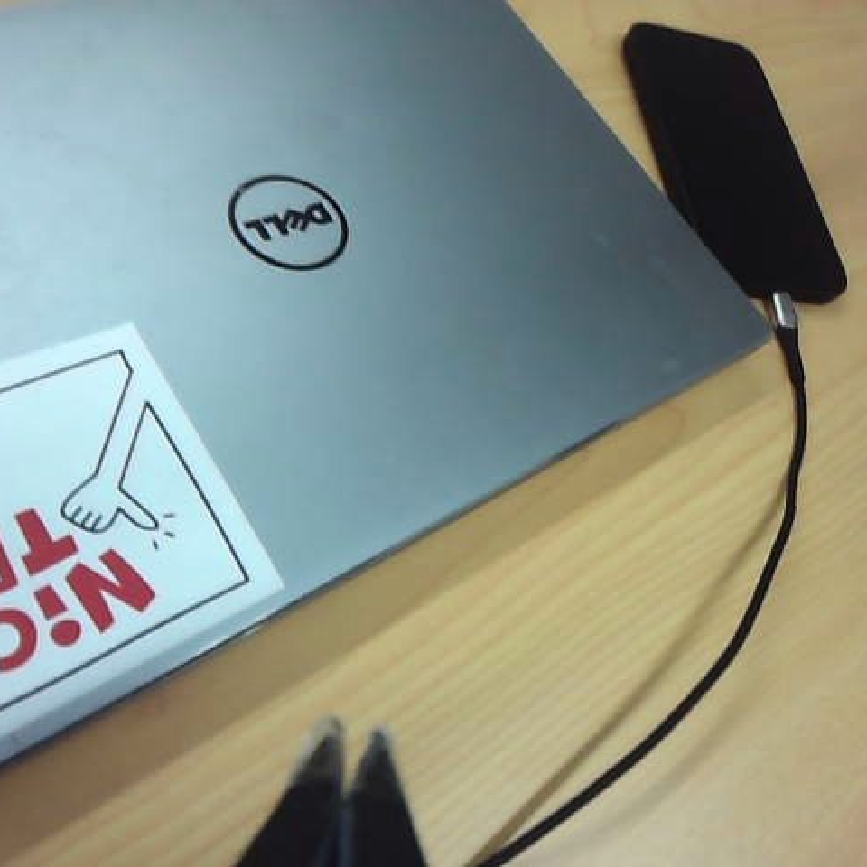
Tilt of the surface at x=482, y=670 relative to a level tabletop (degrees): 0
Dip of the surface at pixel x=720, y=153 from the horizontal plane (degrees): 0
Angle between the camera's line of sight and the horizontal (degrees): 56
